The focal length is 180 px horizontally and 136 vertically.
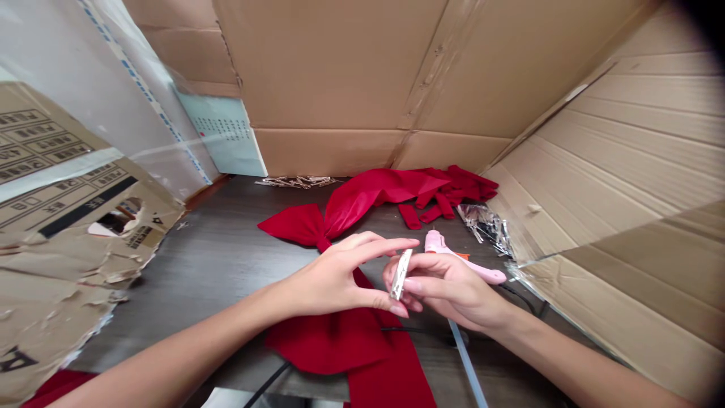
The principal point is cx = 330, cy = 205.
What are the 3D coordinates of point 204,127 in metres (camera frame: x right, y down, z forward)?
(-0.286, -0.236, 0.414)

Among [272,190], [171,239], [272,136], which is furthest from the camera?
[272,190]

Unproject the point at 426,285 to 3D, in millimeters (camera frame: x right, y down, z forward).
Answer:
(84, 91, 160)

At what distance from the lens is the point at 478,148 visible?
1.524 feet

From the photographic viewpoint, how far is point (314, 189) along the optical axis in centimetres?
47.5

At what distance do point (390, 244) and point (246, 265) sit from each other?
8.93 inches

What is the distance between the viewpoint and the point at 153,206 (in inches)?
12.23

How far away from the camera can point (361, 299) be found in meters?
0.165

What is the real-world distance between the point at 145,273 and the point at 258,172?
1.154ft

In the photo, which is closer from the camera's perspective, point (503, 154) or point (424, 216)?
point (424, 216)

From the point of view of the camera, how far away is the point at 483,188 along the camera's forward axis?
17.37 inches

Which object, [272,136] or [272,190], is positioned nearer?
[272,136]

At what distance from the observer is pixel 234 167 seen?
1.633ft

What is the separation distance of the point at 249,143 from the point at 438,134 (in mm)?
450

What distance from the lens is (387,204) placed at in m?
0.442

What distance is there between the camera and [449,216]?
40.7cm

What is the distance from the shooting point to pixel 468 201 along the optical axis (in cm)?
49.1

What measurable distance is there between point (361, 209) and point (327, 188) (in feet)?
0.506

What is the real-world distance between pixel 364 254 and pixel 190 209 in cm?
39.8

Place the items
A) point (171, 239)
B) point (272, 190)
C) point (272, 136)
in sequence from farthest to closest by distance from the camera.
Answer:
point (272, 190)
point (272, 136)
point (171, 239)

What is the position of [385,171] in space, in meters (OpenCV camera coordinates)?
(0.127, -0.107, 0.426)

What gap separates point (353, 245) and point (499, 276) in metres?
0.255
